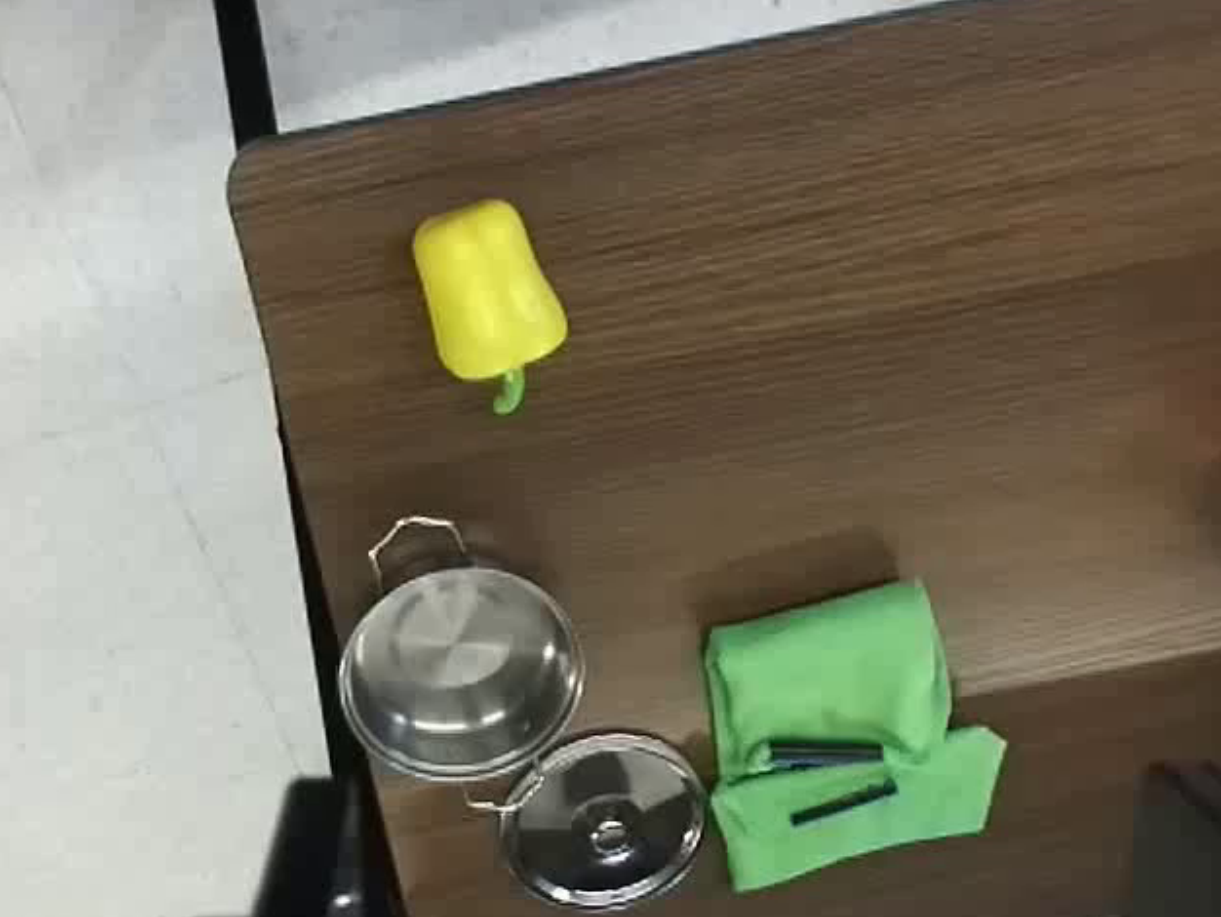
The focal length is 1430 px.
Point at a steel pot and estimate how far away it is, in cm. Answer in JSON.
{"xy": [461, 672], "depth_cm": 62.3}
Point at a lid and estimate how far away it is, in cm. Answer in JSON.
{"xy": [609, 804], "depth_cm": 66.9}
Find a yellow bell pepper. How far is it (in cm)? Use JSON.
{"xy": [486, 291], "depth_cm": 52.1}
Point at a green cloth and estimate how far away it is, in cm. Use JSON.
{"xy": [826, 672], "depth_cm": 62.6}
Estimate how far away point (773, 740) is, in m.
0.647
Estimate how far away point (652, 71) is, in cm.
51.9
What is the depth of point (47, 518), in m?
1.355
